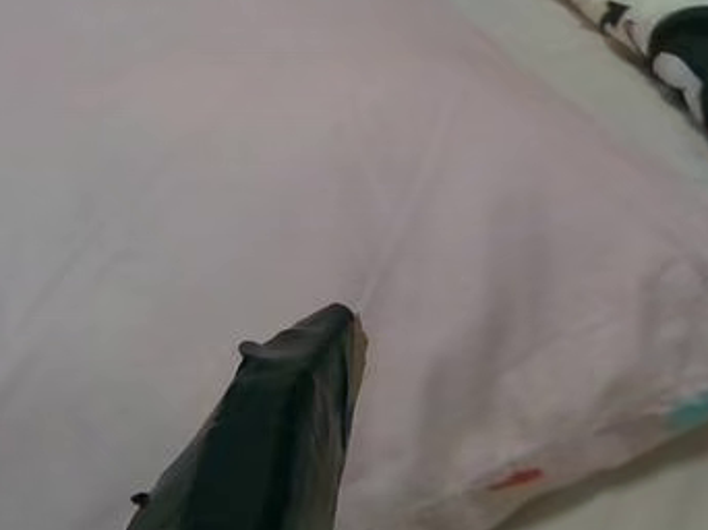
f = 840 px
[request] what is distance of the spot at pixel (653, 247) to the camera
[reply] Roughly 0.273 m from the viewpoint.
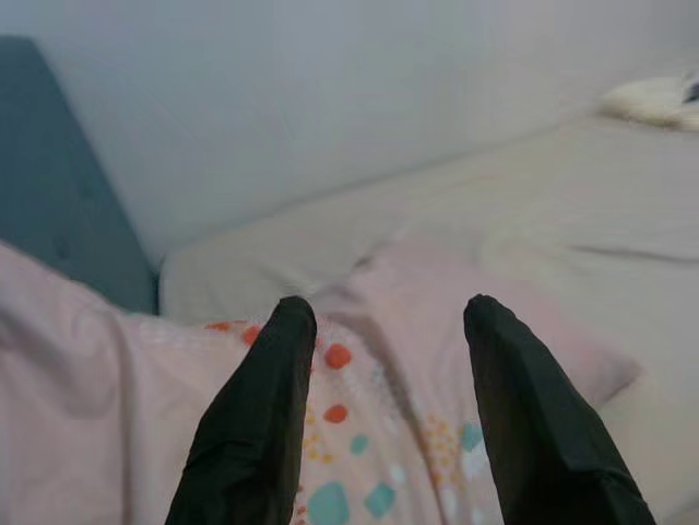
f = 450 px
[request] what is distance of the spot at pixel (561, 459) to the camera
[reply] Roughly 0.062 m from the viewpoint.
